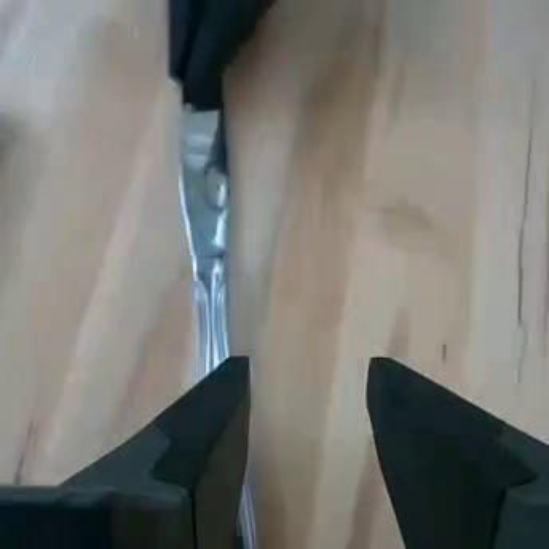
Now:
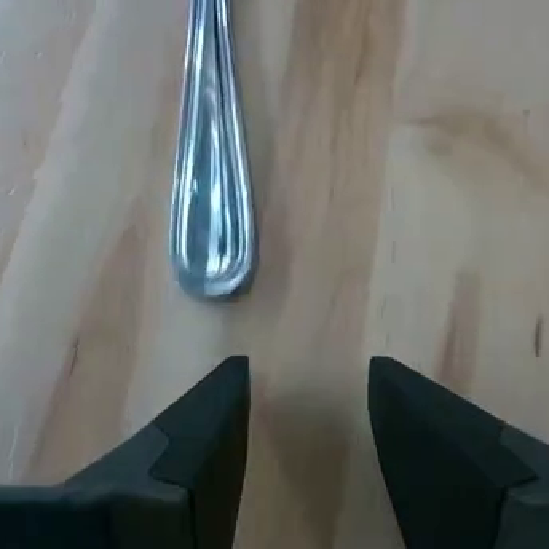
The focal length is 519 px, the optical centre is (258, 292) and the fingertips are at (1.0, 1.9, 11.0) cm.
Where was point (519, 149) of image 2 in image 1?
[439, 232]
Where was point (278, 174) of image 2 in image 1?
[284, 237]
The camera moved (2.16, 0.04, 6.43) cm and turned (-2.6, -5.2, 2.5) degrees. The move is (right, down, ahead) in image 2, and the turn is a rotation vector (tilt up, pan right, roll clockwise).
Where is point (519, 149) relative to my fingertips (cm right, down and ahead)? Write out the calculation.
Match in image 1: (439, 232)
Lens distortion: small
Corrected for the turn = (439, 232) rotated by (2.6, 5.2, -2.5) degrees = (492, 196)
Parallax in y = 196 - 149 = 47 px
Pixels from centre = 196 - 292 = -96 px
Depth = (focal length · move down - pixels from centre · move ahead) / parallax = (519 · 0.04 - (-96) · 6.43) / 47 = (20.76 - (-617.28)) / 47 = 638.04 / 47 = 13.6 cm
Right of the camera = (x - centre x) · depth / focal length = (519 - 258) · 13.6 / 519 = 6.8 cm
Down from the camera = (y - centre y) · depth / focal length = (149 - 292) · 13.6 / 519 = -3.7 cm
From the fingertips = (right, down, depth) - fingertips = (6.8, -3.7, 13.6) - (1.0, 1.9, 11.0) = (5.8, -5.6, 2.6) cm
Between the fingers? no
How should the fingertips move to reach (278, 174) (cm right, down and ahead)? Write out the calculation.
Match in image 1: (284, 237)
Lens distortion: small
Corrected for the turn = (284, 237) rotated by (2.6, 5.2, -2.5) degrees = (329, 210)
Parallax in x = 329 - 278 = 51 px
Pixels from centre = 329 - 258 = 71 px
Depth = (focal length · move right - pixels from centre · move ahead) / parallax = (519 · 2.16 - 71 · 6.43) / 51 = (1121.04 - 456.53) / 51 = 664.51 / 51 = 13.0 cm
Right of the camera = (x - centre x) · depth / focal length = (278 - 258) · 13.0 / 519 = 0.5 cm
Down from the camera = (y - centre y) · depth / focal length = (174 - 292) · 13.0 / 519 = -3.0 cm
From the fingertips = (right, down, depth) - fingertips = (0.5, -3.0, 13.0) - (1.0, 1.9, 11.0) = (-0.5, -4.9, 2.0) cm
Between the fingers? no
